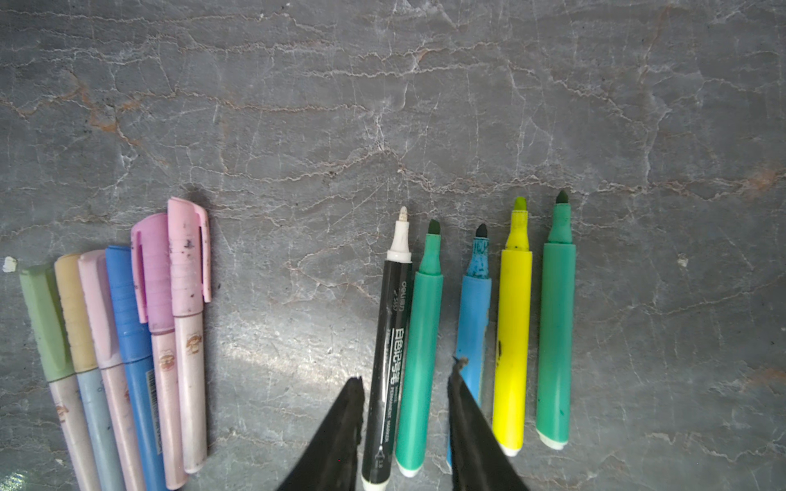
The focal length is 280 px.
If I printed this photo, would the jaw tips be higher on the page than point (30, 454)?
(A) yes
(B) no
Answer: A
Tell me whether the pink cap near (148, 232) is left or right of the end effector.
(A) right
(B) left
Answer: B
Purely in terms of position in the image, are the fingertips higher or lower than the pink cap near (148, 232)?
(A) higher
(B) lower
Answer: B
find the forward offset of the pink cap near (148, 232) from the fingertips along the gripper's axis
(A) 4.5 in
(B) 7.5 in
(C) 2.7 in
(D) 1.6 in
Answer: C
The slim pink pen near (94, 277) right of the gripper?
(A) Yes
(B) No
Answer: B
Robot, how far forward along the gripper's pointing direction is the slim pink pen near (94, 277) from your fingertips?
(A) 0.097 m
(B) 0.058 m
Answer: B
